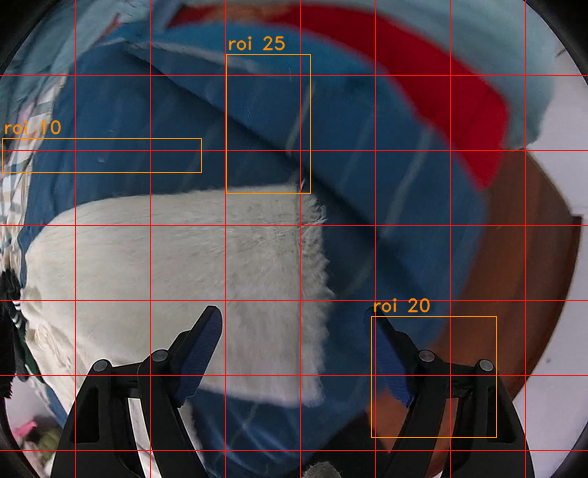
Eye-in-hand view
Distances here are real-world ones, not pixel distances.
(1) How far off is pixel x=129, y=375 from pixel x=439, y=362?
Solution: 12.6 cm.
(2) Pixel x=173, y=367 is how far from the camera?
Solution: 7.2 cm.
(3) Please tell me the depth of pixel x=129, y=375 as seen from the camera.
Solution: 6.7 cm.
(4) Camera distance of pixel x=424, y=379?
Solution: 6.3 cm.
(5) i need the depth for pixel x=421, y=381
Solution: 6.5 cm.
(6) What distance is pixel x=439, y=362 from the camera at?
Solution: 6.8 cm.
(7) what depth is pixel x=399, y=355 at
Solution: 7.6 cm.
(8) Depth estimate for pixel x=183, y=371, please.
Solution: 7.3 cm.
